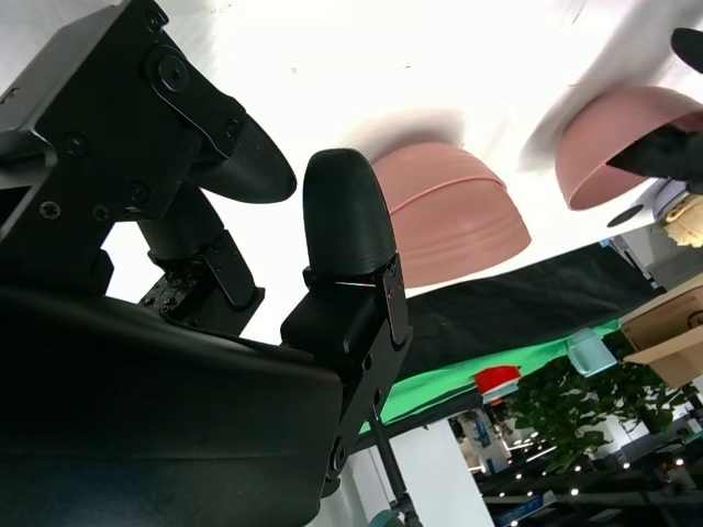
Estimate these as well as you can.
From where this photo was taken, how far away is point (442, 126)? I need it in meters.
Around 0.326 meters
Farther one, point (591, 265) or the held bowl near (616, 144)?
Point (591, 265)
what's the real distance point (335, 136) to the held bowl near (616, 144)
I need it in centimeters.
Around 21.7 centimeters
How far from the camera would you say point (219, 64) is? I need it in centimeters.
Around 20.8 centimeters
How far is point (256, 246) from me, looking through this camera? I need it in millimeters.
Around 364 millimeters
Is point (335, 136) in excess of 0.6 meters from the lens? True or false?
False
